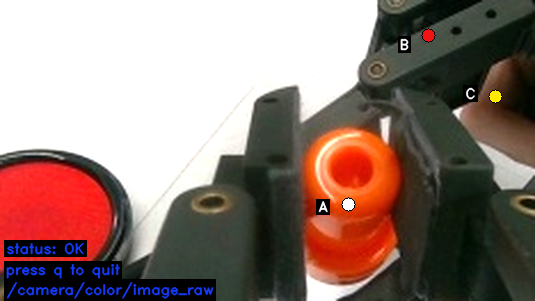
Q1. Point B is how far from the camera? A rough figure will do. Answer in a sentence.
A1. From where the picture was taken, point B is about 135 mm away.

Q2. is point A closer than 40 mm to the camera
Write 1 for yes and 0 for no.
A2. 0

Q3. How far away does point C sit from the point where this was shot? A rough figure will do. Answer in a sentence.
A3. In camera coordinates, point C has a depth of 167 mm.

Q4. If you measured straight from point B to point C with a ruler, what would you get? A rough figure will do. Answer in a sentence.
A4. The estimated distance from point C to point B is 48 mm.

